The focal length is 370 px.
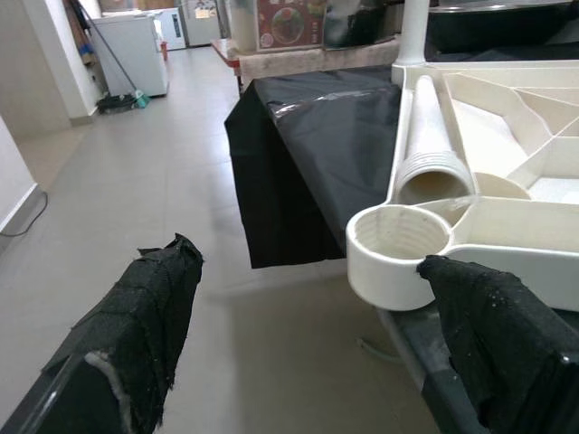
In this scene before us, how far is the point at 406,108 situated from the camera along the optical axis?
0.471m

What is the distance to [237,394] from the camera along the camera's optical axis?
925 millimetres

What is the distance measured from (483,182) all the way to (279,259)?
790 millimetres

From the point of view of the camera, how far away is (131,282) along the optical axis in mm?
76

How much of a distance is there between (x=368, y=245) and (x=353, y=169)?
0.147 m

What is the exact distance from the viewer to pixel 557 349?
6.1 cm

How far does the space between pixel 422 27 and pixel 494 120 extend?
22.5 centimetres

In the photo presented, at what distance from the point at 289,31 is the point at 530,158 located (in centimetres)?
91.4

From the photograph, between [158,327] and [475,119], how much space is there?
0.476 metres

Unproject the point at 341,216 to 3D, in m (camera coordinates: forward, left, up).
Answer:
(0.296, -0.038, 0.001)

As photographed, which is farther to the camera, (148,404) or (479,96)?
(479,96)

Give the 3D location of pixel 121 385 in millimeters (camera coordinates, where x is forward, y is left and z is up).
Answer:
(63, 30, -29)

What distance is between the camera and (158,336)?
7.6cm

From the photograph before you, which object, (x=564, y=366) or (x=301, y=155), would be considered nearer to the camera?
(x=564, y=366)

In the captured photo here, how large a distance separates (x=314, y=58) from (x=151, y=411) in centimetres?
112.4

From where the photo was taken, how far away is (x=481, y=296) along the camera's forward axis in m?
0.079

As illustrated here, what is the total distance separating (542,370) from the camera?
6.2cm

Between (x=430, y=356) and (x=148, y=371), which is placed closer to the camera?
(x=148, y=371)

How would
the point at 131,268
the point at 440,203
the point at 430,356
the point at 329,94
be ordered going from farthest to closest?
the point at 329,94, the point at 440,203, the point at 430,356, the point at 131,268

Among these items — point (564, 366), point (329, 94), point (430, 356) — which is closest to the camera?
point (564, 366)

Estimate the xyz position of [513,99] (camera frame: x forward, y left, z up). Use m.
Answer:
(0.435, -0.259, 0.140)

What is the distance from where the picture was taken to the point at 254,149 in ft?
2.708

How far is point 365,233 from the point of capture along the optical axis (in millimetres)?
229
